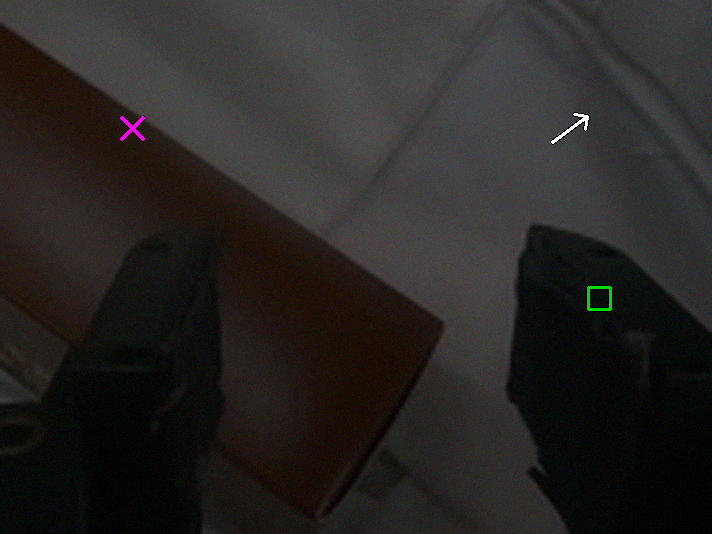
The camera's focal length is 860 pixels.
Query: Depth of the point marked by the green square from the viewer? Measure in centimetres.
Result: 8.6 centimeters, roughly.
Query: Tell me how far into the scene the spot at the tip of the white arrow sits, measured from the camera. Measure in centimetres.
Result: I'd say 21.3 centimeters.
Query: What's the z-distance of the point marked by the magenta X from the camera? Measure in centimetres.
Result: I'd estimate 17.6 centimeters.
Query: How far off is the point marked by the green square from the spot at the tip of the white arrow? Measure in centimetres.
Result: Close to 13.7 centimeters.
